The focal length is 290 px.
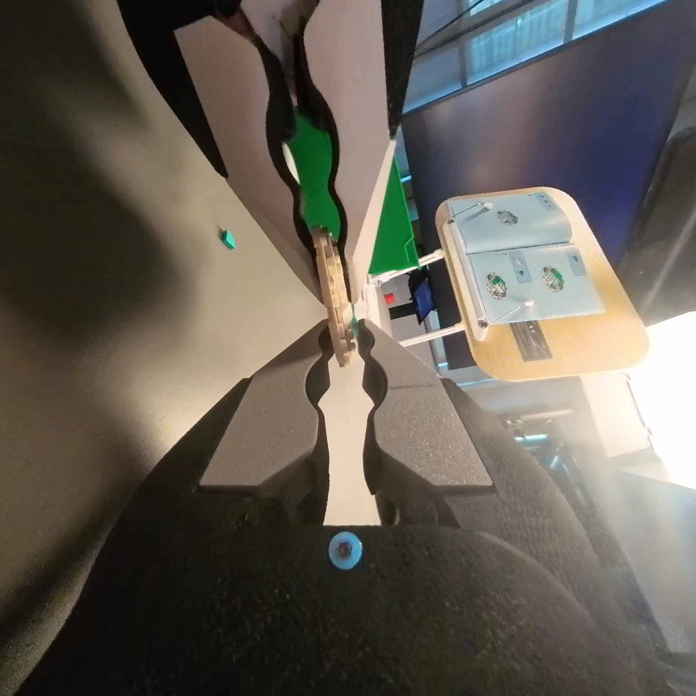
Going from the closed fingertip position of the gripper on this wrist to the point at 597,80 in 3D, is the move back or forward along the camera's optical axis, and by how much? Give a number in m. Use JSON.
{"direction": "forward", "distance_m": 0.861}

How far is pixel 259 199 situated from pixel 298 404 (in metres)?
0.080

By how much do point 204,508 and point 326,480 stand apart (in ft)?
0.559

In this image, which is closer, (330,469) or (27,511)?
(27,511)

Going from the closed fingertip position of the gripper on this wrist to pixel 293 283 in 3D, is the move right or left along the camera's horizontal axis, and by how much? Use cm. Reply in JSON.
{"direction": "left", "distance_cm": 4.5}

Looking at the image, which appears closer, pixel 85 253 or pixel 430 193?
pixel 85 253

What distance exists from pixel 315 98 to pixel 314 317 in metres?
0.182

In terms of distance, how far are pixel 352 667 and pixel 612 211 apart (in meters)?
1.903

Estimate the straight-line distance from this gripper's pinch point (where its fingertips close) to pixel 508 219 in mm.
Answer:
461

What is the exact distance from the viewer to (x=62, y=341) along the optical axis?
0.278ft

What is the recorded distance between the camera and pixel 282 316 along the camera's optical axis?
215 mm

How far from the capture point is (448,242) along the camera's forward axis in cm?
47.3

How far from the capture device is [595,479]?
0.552m

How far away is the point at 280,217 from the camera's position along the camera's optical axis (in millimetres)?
115

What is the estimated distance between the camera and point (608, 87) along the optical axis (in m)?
1.027

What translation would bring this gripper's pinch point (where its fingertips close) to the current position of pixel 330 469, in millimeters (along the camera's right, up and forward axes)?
(-14, -111, 82)

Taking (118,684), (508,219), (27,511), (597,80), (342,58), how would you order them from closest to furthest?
1. (118,684)
2. (27,511)
3. (342,58)
4. (508,219)
5. (597,80)

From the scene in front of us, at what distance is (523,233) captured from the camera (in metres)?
0.461

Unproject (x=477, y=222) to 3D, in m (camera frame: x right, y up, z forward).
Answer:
(0.215, 0.208, 0.483)

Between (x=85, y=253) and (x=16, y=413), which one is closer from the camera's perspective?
(x=16, y=413)

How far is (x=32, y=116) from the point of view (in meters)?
0.090

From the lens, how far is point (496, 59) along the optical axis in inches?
81.17

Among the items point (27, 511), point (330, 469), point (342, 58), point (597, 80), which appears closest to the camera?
point (27, 511)

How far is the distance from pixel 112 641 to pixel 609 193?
186.5 centimetres

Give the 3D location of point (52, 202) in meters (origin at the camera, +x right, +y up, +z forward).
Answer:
(-0.091, 0.045, 0.090)

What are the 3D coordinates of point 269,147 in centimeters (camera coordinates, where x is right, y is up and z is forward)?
(-2.8, 7.3, 10.6)

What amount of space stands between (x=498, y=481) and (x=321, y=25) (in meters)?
0.135
